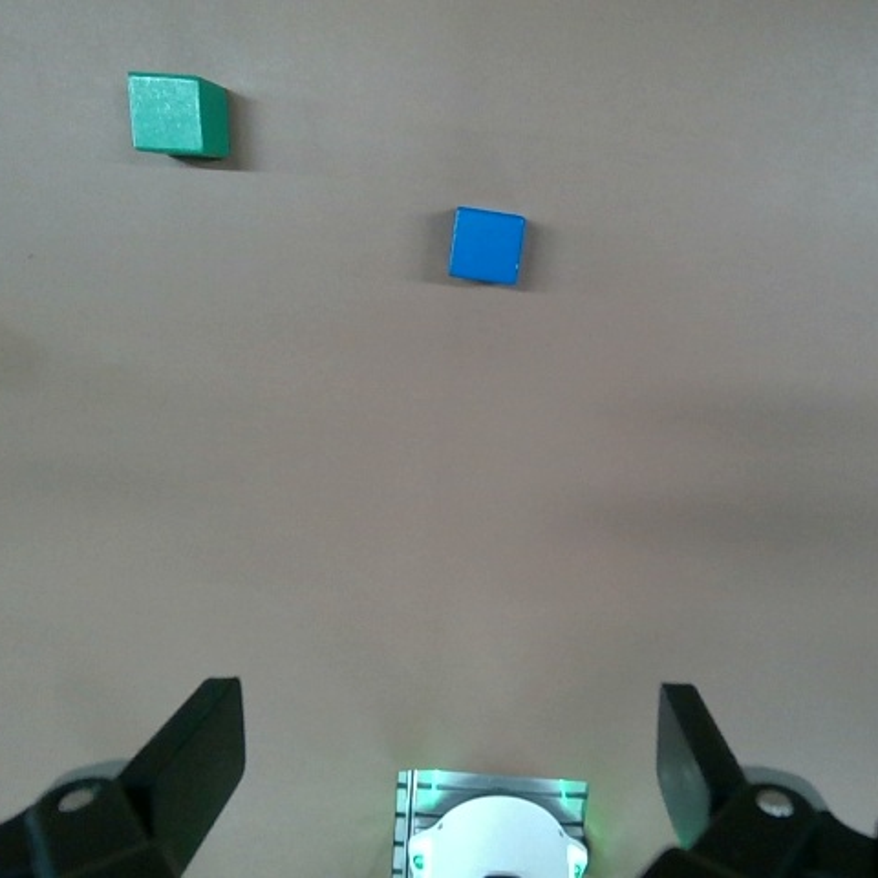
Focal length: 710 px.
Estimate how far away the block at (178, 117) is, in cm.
45.5
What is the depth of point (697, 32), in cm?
51.1
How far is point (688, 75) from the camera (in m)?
0.520
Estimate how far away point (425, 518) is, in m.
0.628
